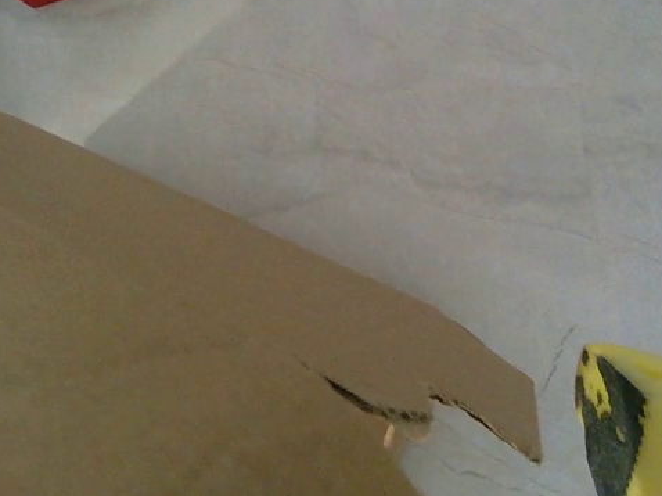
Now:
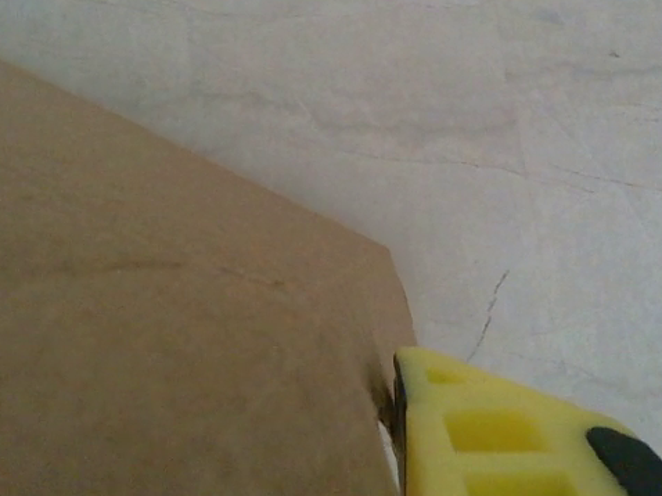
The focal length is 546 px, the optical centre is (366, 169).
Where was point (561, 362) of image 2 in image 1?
hidden
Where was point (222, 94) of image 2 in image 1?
[338, 149]
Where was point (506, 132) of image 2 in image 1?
[581, 201]
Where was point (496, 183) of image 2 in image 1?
[569, 245]
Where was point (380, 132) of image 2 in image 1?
[468, 191]
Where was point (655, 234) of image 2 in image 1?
out of view
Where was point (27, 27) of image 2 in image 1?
[192, 85]
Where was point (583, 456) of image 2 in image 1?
on the gripper
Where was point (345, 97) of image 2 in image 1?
[440, 159]
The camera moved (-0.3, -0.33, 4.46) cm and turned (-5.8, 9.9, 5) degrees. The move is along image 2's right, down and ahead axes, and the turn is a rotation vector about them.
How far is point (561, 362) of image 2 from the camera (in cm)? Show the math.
Same point in image 1: hidden, so can't triangulate
Depth ≈ 23.5 cm
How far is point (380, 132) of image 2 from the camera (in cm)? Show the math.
Same point in image 1: (468, 191)
Lens distortion: small
With the camera's turn undone = (468, 191) rotated by (5.8, -9.9, -5) degrees = (372, 131)
Parallax in x = 372 - 380 = -8 px, too small to triangulate
Depth ≈ 25.4 cm
